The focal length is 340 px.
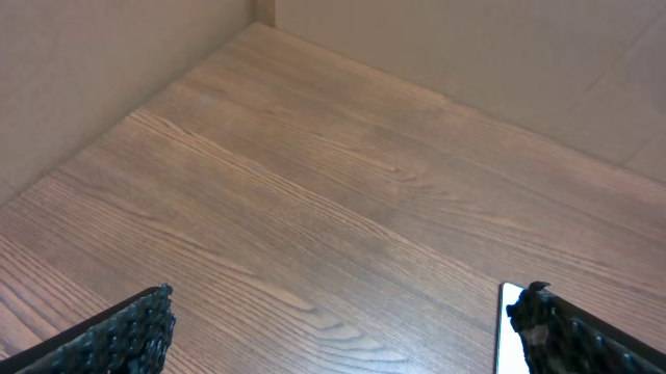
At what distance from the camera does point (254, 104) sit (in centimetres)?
65.8

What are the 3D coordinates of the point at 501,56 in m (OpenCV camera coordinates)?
(0.318, -0.250, 0.640)

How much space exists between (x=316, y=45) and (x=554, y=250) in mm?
644

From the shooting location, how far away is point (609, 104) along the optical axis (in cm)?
61.3

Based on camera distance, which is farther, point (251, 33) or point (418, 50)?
point (251, 33)

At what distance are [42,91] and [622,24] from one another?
879 mm

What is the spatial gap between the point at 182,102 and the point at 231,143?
0.14m

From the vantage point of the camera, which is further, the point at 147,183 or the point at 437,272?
the point at 147,183

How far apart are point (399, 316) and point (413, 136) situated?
1.133 ft

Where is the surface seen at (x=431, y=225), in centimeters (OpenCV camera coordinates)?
(15.6, 6.2, 54.2)

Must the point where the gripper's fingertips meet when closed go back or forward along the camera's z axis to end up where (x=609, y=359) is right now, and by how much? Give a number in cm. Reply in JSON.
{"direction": "back", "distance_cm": 3.1}

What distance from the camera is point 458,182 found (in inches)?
23.68

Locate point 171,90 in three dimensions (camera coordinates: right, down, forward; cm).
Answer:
(-31.6, -18.8, 65.3)

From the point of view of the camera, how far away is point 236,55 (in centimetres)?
73.9

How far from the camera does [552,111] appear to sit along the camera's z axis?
0.67 metres

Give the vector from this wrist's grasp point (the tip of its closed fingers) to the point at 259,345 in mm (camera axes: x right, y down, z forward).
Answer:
(-91, 161, 320)

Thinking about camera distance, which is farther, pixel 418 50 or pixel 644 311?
pixel 418 50

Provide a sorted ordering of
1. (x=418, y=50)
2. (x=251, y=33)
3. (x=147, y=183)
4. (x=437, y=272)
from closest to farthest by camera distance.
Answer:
(x=437, y=272), (x=147, y=183), (x=418, y=50), (x=251, y=33)

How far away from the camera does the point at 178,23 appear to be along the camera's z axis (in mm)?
641

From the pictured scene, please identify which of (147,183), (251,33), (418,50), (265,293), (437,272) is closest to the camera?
(265,293)

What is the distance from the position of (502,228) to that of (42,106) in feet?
2.38

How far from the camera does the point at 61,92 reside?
0.50 meters

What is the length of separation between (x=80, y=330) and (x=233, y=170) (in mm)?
511

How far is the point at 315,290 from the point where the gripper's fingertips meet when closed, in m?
0.38

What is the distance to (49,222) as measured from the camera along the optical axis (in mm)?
475

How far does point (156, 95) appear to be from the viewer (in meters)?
0.64

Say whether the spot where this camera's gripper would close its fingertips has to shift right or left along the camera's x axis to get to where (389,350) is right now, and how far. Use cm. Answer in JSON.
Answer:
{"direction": "right", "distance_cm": 7.2}
